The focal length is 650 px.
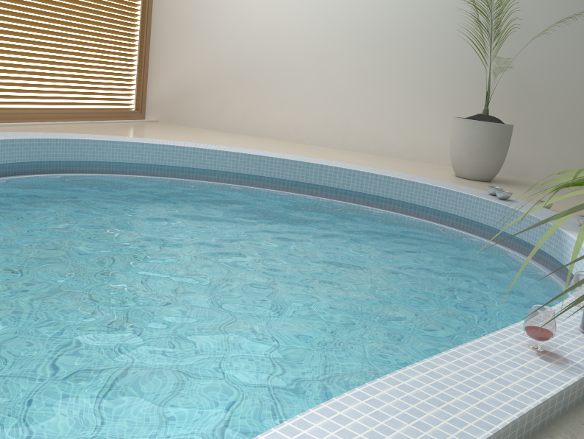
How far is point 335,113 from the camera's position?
8586 millimetres

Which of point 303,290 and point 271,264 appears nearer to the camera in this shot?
point 303,290

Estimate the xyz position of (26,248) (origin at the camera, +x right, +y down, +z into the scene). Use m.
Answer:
(-1.47, 0.16, 3.70)

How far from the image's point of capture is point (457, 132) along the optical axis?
697 centimetres

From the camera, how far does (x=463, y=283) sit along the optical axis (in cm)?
395

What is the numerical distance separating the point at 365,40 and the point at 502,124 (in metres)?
2.36

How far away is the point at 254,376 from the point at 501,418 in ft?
3.53

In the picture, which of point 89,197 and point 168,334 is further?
point 89,197

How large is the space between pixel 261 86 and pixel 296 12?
108 cm

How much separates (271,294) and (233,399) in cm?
114

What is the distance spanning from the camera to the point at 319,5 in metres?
8.43

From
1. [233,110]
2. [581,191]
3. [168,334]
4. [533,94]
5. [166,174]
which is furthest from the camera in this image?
[233,110]

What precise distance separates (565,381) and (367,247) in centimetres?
278

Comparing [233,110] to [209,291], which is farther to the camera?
[233,110]

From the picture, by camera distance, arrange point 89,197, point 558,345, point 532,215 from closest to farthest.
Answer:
point 558,345 → point 532,215 → point 89,197

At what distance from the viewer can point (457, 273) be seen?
13.7 feet

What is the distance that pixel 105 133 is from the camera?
7314 mm

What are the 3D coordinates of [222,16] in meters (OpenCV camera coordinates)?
(-0.95, -2.77, 8.94)

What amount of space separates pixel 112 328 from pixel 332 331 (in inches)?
37.4

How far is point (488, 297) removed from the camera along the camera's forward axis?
374cm

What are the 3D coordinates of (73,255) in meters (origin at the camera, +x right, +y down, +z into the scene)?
(-1.20, 0.20, 3.67)

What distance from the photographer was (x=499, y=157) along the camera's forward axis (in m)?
6.89

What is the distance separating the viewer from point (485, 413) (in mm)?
1612
